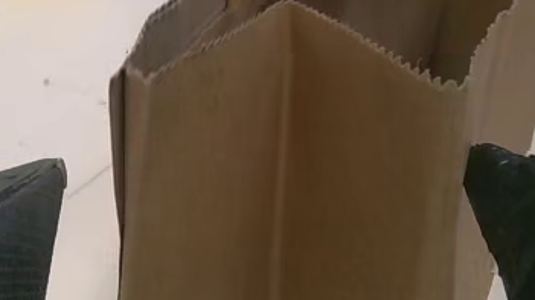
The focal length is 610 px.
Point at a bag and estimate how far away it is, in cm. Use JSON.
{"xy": [302, 102], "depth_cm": 11.9}
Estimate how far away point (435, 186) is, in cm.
10.3
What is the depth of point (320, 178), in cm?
12.3
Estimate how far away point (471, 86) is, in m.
0.097
